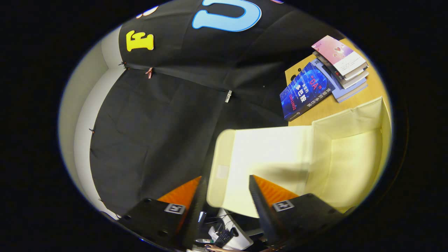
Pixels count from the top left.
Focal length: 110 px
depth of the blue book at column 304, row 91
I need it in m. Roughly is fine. 0.33
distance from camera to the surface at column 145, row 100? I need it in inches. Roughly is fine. 26
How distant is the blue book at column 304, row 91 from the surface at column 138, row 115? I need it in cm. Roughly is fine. 97
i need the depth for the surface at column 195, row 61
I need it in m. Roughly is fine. 0.63
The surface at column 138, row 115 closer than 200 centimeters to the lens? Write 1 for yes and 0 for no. 1
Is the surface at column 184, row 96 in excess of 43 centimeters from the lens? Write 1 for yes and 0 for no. 1
